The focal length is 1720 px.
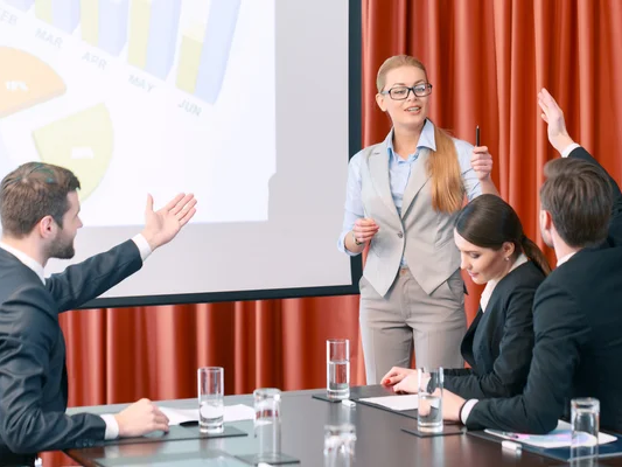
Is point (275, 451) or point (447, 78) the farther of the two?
point (447, 78)

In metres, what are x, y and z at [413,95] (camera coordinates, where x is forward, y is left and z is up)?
(5.73, -0.34, 0.46)

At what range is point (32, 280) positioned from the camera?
12.2 ft

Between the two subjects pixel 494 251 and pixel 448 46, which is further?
pixel 448 46

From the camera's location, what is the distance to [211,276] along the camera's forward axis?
6.20 meters

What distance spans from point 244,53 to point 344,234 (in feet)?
2.76

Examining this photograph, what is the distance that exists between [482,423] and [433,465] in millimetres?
493

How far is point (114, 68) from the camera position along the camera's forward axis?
5915mm

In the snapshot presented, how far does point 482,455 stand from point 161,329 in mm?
4362

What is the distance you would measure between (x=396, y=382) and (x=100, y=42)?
2.01m

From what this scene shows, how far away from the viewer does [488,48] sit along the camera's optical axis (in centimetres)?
757

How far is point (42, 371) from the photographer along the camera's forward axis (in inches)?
138

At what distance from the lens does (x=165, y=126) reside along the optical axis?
6050mm

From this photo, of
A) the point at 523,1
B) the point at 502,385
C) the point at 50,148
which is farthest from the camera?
the point at 523,1

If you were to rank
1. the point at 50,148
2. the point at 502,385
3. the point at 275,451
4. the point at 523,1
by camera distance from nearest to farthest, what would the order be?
the point at 275,451
the point at 502,385
the point at 50,148
the point at 523,1

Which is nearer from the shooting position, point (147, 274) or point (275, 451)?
point (275, 451)

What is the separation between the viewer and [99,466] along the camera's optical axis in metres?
3.18

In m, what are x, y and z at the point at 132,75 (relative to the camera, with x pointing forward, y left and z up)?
(5.97, 0.62, 0.55)

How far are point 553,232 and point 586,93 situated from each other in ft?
10.1

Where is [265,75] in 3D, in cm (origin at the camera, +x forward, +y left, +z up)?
(633, 17, 58)

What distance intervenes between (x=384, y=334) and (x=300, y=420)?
6.29 feet

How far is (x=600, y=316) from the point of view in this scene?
3.63 metres

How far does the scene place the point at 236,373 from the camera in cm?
767
